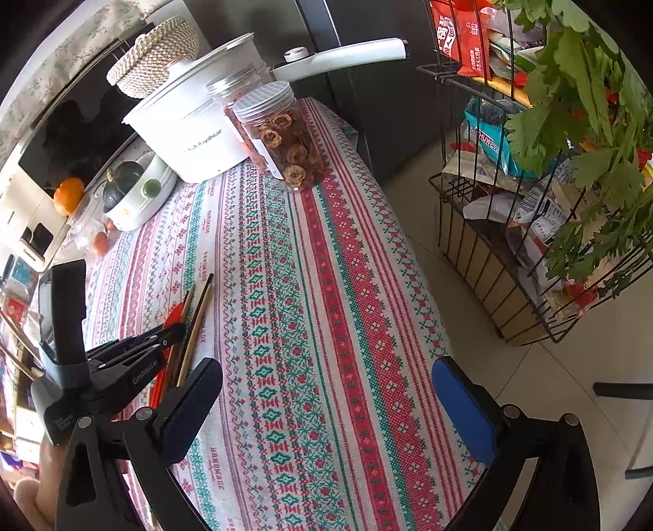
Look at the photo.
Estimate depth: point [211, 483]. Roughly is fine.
16 centimetres
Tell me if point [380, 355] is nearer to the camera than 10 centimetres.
No
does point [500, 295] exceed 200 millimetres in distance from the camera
Yes
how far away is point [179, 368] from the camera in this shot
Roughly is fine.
21 centimetres
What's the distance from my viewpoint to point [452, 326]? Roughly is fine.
45 centimetres
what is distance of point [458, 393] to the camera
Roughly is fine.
8 centimetres
